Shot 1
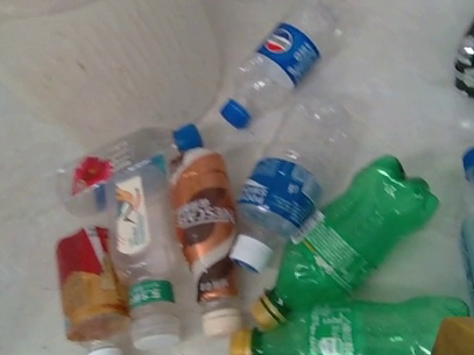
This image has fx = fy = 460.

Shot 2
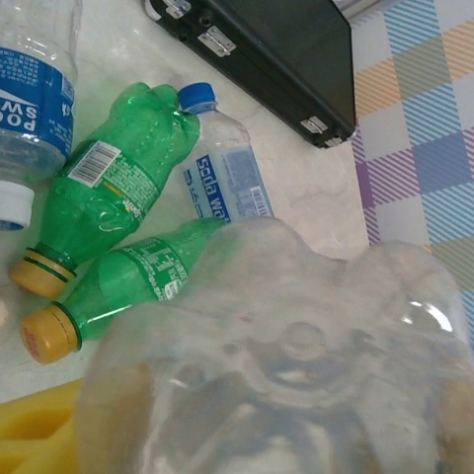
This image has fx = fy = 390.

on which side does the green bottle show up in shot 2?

left

